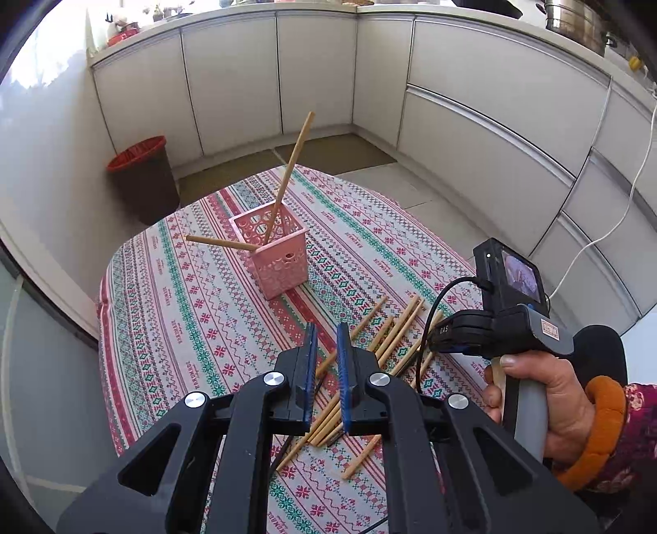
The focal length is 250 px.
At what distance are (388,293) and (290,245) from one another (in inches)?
6.14

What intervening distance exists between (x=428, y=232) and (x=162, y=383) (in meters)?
0.49

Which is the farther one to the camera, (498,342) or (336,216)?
(336,216)

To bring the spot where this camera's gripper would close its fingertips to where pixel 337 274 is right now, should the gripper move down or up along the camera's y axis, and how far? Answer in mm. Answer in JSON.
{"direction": "up", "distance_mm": 26}

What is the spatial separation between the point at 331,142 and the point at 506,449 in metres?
1.40

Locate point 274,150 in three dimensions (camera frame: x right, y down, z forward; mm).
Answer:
(-278, -606, 1180)

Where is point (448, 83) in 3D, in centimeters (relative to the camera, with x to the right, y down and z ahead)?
(41.3, -64.0, 62.8)

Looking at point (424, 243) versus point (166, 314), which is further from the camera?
point (424, 243)

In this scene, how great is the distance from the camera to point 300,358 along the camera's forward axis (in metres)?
0.09

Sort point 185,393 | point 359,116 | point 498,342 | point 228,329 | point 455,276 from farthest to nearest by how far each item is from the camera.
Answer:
point 359,116
point 455,276
point 228,329
point 185,393
point 498,342

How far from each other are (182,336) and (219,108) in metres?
1.02

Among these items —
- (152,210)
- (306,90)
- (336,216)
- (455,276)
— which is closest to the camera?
(455,276)

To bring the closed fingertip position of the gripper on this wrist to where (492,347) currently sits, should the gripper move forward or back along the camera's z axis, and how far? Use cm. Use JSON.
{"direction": "forward", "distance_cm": 2.9}

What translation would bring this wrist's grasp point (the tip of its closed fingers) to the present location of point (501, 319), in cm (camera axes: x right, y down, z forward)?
(13.0, 0.4, 2.6)

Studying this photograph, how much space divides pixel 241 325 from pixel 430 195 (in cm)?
92.5

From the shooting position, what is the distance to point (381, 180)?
101.7 cm

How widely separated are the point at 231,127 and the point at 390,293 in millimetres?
1071

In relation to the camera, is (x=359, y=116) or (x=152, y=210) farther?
(x=359, y=116)

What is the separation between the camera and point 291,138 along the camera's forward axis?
1180mm

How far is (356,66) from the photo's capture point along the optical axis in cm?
97.3

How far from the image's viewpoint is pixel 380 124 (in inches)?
41.70

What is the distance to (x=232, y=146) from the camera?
1.06 meters

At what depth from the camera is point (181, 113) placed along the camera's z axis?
79.6 centimetres

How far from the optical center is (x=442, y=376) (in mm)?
276

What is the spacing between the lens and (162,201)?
0.82m

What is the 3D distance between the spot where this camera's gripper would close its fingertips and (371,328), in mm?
204

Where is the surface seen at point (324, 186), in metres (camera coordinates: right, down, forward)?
(-0.009, -0.175, 0.521)
